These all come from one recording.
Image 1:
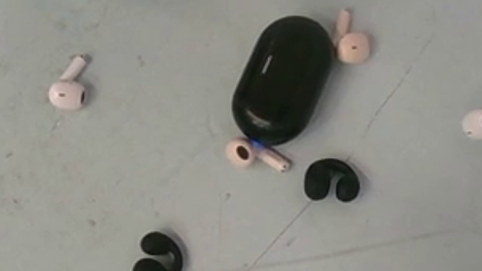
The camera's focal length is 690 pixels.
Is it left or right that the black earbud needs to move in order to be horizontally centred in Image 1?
right
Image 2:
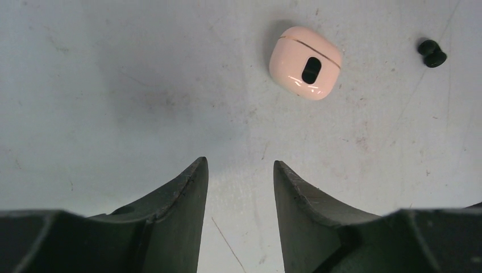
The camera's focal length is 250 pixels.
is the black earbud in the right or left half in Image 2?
right
